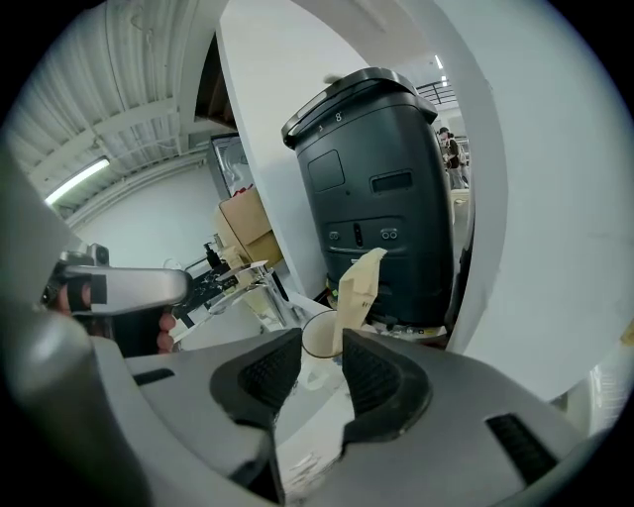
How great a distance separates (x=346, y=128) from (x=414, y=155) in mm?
221

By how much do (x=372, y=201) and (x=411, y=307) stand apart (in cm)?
43.2

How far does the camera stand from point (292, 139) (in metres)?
0.523

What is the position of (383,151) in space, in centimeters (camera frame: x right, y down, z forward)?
(18.0, -29.2, 35.3)

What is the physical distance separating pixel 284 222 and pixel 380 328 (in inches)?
28.62

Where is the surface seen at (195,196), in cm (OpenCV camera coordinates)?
(-242.1, -113.1, 230.9)

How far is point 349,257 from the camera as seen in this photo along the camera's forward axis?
0.612 metres

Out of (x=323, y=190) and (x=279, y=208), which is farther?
(x=279, y=208)

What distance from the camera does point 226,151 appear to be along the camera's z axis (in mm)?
1194

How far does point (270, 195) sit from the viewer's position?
2.346 ft

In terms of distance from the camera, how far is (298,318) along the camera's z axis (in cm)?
33.0

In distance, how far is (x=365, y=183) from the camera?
1.416ft

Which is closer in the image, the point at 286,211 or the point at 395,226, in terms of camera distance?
the point at 395,226

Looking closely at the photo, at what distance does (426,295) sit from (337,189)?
1.661 feet

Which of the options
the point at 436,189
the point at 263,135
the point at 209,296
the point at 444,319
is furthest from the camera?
the point at 209,296

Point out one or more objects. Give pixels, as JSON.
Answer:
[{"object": "wrapped toothbrush", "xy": [360, 281]}, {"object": "cup", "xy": [318, 335]}]

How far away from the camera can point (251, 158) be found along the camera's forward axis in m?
0.653

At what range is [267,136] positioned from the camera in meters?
0.646
